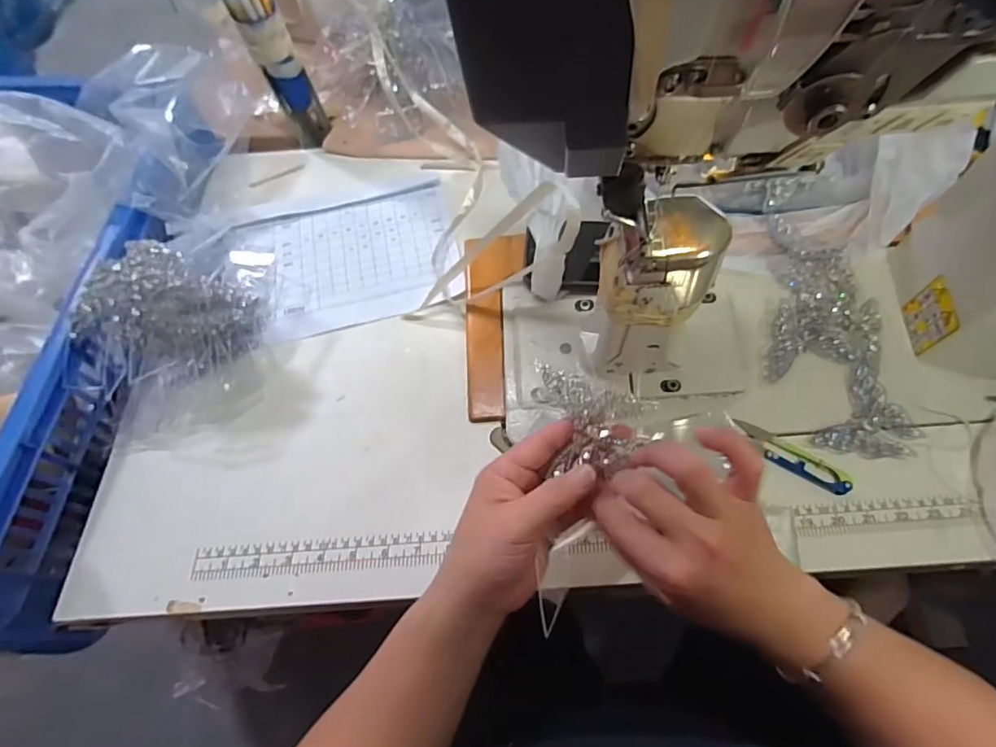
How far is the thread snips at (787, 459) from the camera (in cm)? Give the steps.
Edge pixels: (735, 424), (853, 484)
Actual size ≈ 11.0 cm
Size in the image = sqrt((853 - 735)^2 + (484 - 424)^2) = 132 px
Focal length ≈ 540 px
Depth = focal length * actual size / size in the image = 540 * 11.0 / 132 = 45.0 cm
